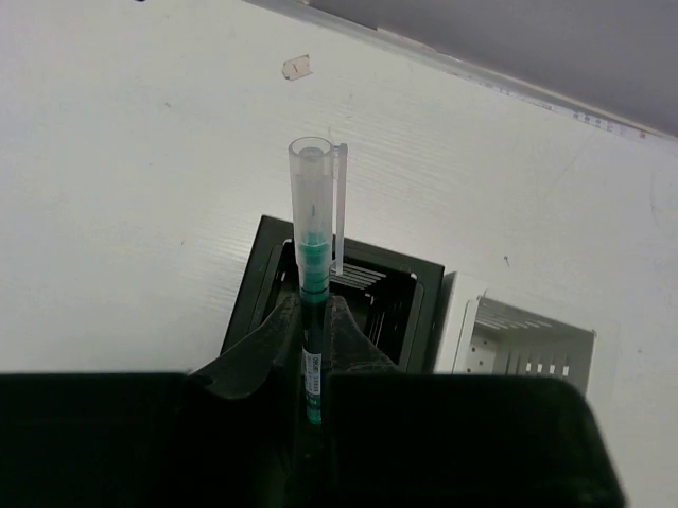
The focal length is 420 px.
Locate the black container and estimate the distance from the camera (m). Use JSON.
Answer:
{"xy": [260, 286], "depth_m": 0.221}

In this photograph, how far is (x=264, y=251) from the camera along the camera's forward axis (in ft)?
0.737

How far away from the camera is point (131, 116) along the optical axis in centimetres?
36.2

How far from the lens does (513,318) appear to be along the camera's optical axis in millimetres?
262

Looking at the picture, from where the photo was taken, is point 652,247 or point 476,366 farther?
point 652,247

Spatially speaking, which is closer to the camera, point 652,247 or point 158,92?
point 158,92

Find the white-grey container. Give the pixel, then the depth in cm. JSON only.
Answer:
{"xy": [466, 329], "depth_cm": 23.1}

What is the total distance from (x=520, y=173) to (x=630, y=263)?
0.138 m

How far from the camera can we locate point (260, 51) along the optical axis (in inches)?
15.54

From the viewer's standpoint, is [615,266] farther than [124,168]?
Yes

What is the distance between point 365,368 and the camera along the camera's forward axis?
82 mm

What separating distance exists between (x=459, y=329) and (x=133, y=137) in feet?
1.025

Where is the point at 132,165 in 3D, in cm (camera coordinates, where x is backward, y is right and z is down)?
(-35.3, -17.8, -7.6)

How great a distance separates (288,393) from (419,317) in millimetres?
153

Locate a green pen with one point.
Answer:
(314, 234)

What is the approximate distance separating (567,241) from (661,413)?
0.174m

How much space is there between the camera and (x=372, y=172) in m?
0.385

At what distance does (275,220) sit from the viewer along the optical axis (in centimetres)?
22.9

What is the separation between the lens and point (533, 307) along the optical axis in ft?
0.785

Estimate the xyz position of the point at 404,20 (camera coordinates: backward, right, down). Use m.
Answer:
(-0.420, 0.066, -0.235)
